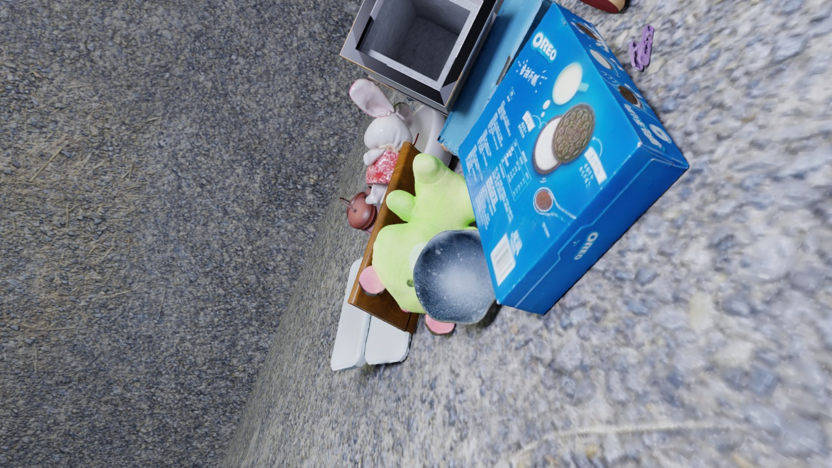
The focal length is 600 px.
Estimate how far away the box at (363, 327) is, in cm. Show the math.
Edges: (361, 258), (338, 371)
Real size: about 18.8 cm
Size in pixels = sqrt((361 - 338)^2 + (371 - 258)^2) = 115 px
Depth = focal length * real size / size in pixels = 600 * 18.8 / 115 = 98.1 cm
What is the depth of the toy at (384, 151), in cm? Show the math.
Edges: (358, 78), (378, 209)
Real size: about 21.5 cm
Size in pixels = sqrt((378 - 358)^2 + (209 - 78)^2) = 133 px
Depth = focal length * real size / size in pixels = 600 * 21.5 / 133 = 97.0 cm
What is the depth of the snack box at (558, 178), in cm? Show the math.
Edges: (662, 125), (495, 298)
Real size: about 22.9 cm
Size in pixels = sqrt((662 - 495)^2 + (298 - 125)^2) = 240 px
Depth = focal length * real size / size in pixels = 600 * 22.9 / 240 = 57.2 cm
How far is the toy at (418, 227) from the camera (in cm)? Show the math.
Edges: (430, 154), (431, 332)
Real size: about 22.6 cm
Size in pixels = sqrt((431 - 430)^2 + (332 - 154)^2) = 178 px
Depth = focal length * real size / size in pixels = 600 * 22.6 / 178 = 76.2 cm
